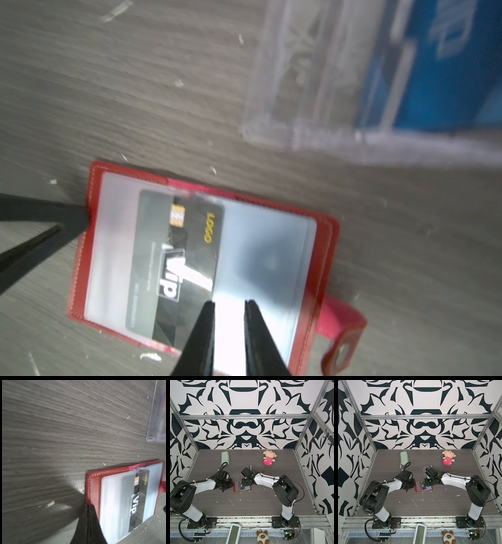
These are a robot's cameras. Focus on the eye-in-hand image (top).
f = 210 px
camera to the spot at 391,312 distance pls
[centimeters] 11.8cm
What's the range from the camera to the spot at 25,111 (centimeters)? 13.7cm
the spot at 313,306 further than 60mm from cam Yes
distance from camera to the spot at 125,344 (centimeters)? 13.8cm
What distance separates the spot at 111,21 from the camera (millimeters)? 126mm
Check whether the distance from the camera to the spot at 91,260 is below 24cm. Yes
